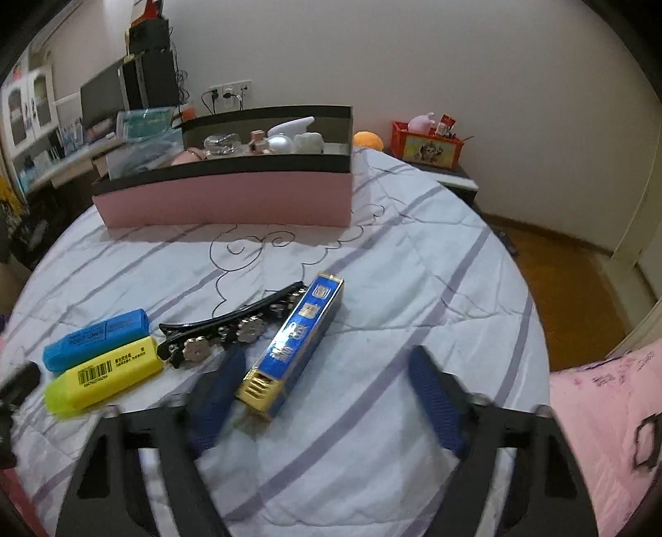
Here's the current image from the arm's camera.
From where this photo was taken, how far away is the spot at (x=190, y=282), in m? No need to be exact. Around 0.16 m.
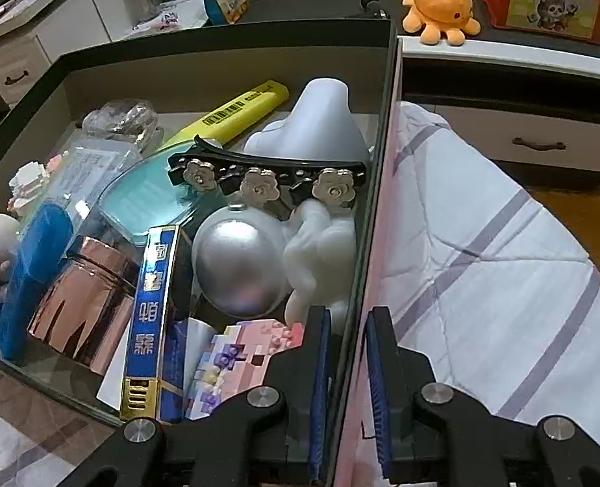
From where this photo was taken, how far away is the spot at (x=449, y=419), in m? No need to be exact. Around 0.07 m.
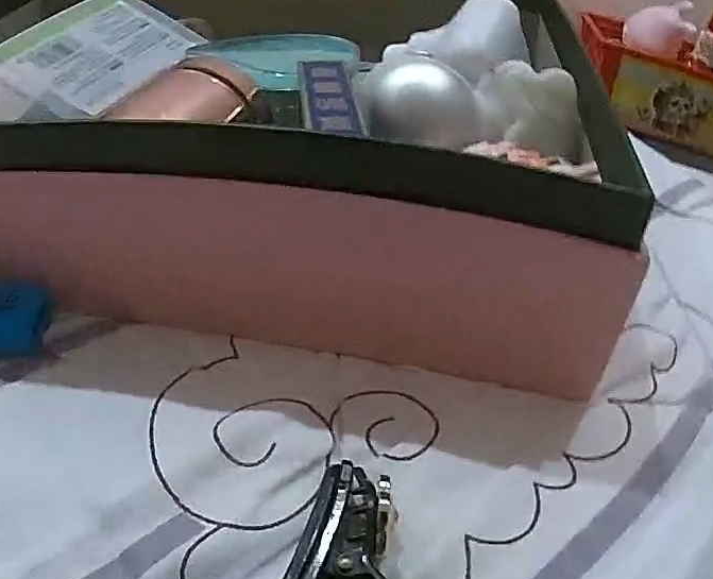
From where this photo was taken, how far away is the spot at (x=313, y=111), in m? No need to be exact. Around 0.17 m.
